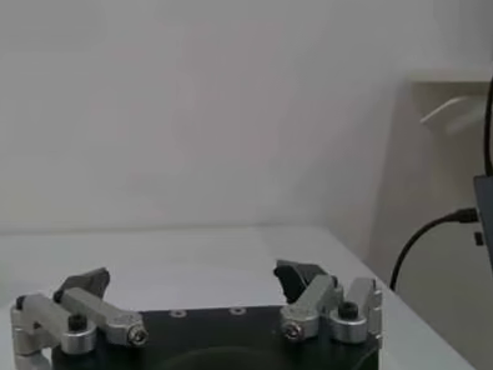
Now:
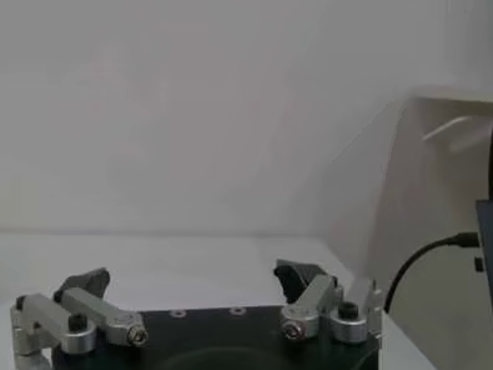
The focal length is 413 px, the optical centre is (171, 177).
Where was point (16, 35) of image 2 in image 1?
[18, 39]
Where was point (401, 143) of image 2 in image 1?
[398, 126]
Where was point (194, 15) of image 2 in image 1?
[190, 11]
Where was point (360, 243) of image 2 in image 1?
[362, 226]
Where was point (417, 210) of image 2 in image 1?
[417, 192]
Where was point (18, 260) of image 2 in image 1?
[30, 259]
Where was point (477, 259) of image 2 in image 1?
[477, 233]
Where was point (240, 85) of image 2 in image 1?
[238, 78]
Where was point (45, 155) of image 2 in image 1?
[51, 155]
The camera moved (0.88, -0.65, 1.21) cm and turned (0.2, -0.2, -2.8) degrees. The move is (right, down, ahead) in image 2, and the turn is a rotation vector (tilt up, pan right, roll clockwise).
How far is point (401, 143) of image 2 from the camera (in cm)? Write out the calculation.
Match in image 1: (398, 126)
Lens distortion: small
With the camera's turn undone = (398, 126) rotated by (-0.2, 0.2, 2.8) degrees = (402, 139)
Shift in y = 139 - 143 = -4 px, too small to triangulate
Depth ≈ 54.5 cm
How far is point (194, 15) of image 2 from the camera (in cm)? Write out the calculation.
Match in image 1: (190, 11)
Lens distortion: small
With the camera's turn undone = (190, 11) rotated by (-0.2, 0.2, 2.8) degrees = (199, 14)
Shift in x = 199 - 194 = 5 px, too small to triangulate
Depth ≈ 50.6 cm
